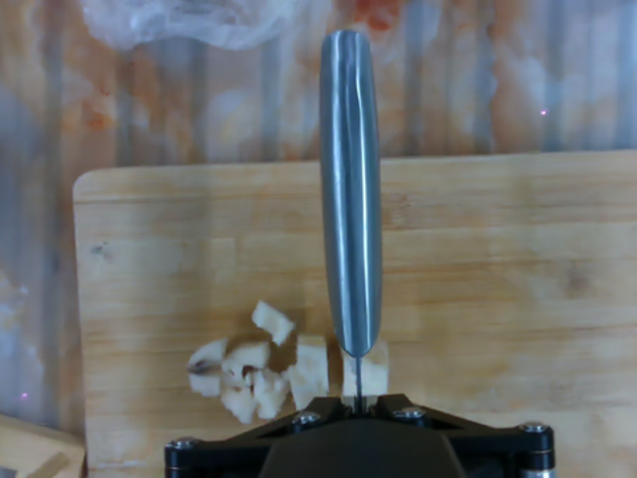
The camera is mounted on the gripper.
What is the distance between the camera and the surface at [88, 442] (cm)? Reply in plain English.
The surface at [88, 442] lies at roughly 33.3cm from the camera.
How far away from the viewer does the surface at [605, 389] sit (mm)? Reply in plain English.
From the lens, the surface at [605, 389] is about 318mm away.
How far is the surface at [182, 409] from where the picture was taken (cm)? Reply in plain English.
Looking through the camera, the surface at [182, 409] is about 33.0cm away.
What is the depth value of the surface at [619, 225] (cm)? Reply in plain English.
The surface at [619, 225] is at a depth of 31.7cm.
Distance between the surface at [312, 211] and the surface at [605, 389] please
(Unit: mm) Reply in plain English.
The segment joining the surface at [312, 211] and the surface at [605, 389] has a length of 188mm.
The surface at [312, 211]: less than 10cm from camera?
No
